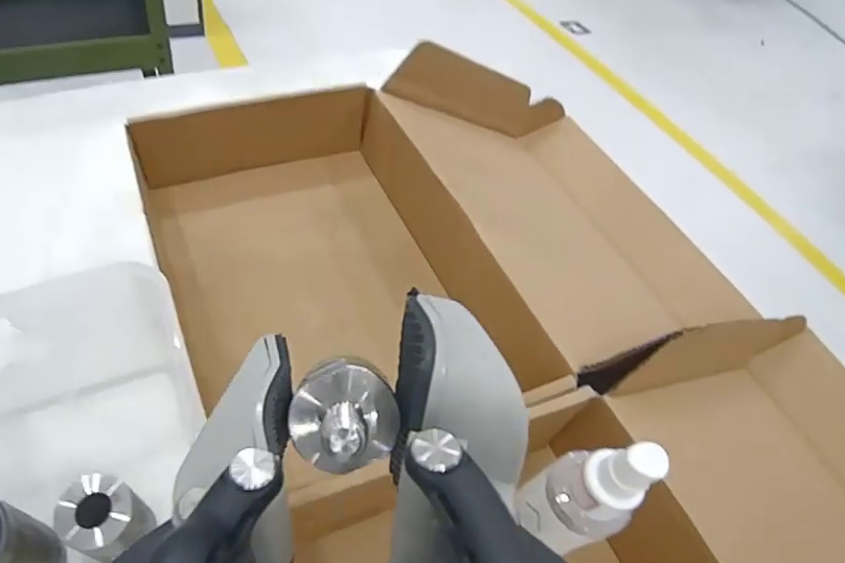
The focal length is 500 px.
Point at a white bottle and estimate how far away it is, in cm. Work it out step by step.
Position in the image: (586, 494)
Opposite edges: (567, 453), (622, 528)
Size in the image = √((622 − 567)² + (528 − 453)²) = 93 px
Real size ≈ 4.0 cm
Depth = focal length × real size ÷ size in the image = 500 × 4.0 ÷ 93 = 21.5 cm
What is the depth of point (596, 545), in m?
0.31
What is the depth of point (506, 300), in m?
0.34
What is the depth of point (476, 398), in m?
0.10
